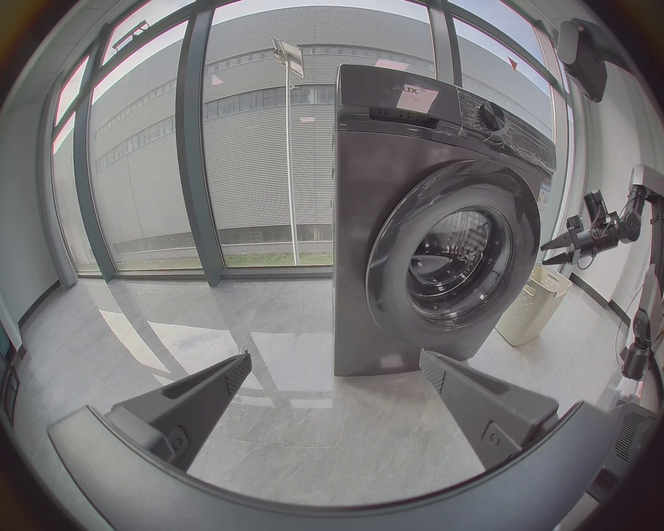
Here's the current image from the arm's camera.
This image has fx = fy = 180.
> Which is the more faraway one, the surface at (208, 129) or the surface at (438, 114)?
The surface at (208, 129)
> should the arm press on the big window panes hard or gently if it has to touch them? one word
Gently
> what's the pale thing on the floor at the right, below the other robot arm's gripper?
a cream basket or bin
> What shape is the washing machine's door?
The door is round, with a wide dark rim around clear glass.
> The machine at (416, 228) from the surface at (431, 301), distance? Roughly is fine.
0.26 meters
